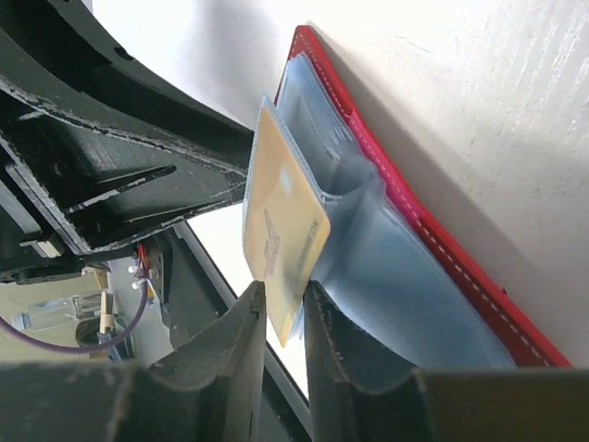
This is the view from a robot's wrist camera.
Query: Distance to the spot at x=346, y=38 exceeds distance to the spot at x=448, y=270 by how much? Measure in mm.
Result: 41 millimeters
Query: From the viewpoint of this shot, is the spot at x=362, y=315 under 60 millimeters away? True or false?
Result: false
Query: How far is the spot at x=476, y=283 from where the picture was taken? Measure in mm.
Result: 109 millimeters
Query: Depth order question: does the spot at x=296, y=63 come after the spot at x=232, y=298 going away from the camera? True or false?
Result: false
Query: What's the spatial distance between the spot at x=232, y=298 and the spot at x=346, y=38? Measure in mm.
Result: 193 millimeters
